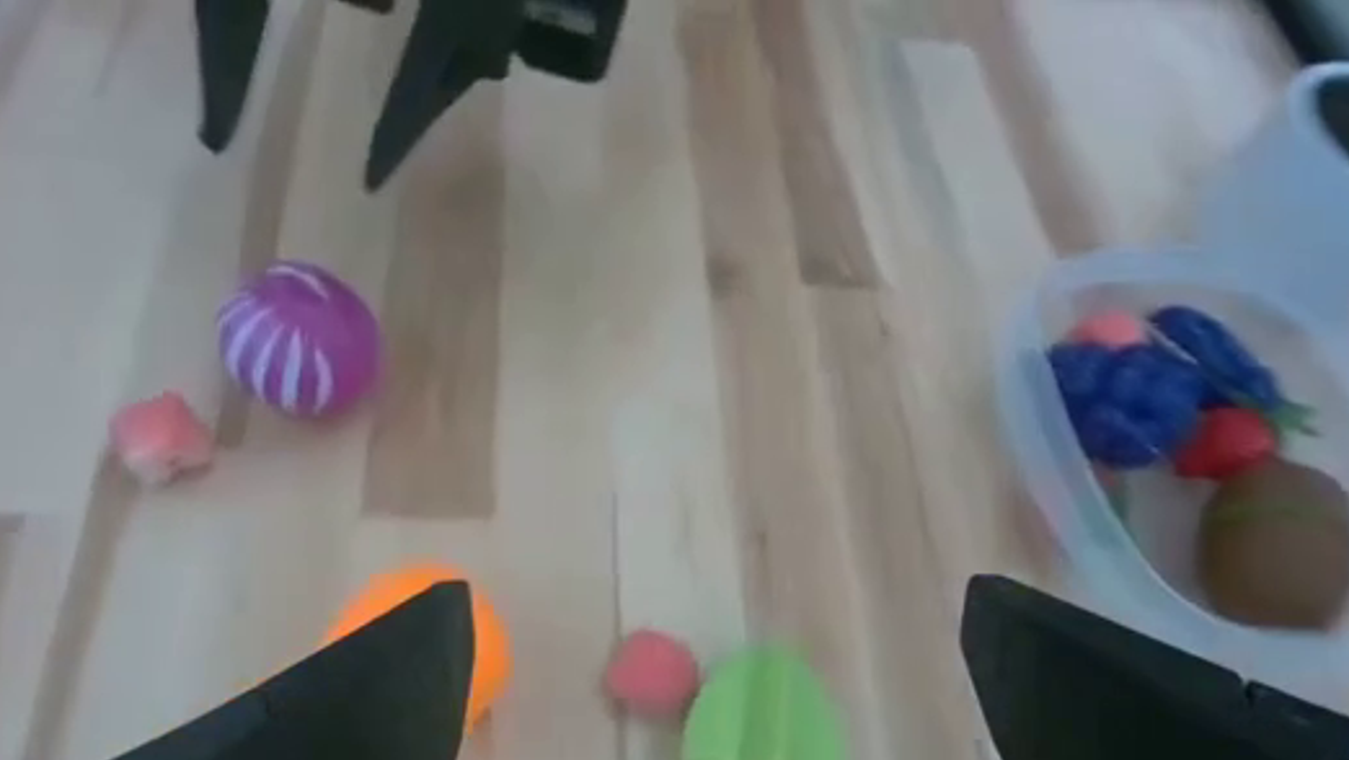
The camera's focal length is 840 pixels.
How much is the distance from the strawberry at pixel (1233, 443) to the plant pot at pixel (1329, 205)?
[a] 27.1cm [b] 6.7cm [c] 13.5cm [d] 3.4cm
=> [c]
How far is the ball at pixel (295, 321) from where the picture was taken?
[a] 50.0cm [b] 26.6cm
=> [b]
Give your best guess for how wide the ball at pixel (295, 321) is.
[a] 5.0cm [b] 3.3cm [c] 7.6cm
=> [a]
